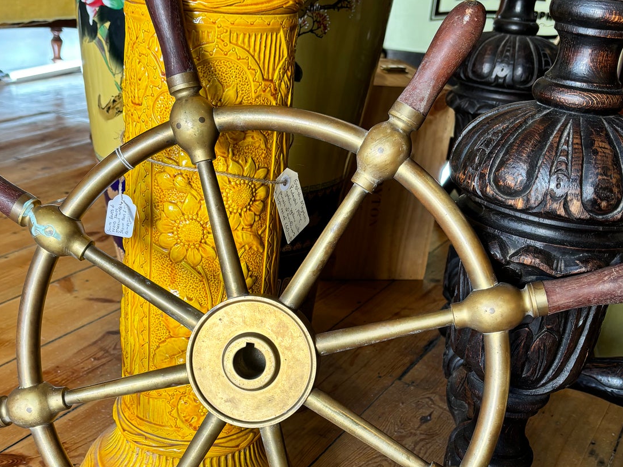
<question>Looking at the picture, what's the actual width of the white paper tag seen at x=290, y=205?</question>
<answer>0.026m or so.</answer>
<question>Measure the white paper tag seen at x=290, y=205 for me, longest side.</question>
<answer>Probably 0.064m.</answer>
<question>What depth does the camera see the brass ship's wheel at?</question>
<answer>Around 0.968m.</answer>
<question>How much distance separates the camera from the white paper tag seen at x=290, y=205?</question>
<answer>The white paper tag seen at x=290, y=205 sits about 1.126m away.</answer>
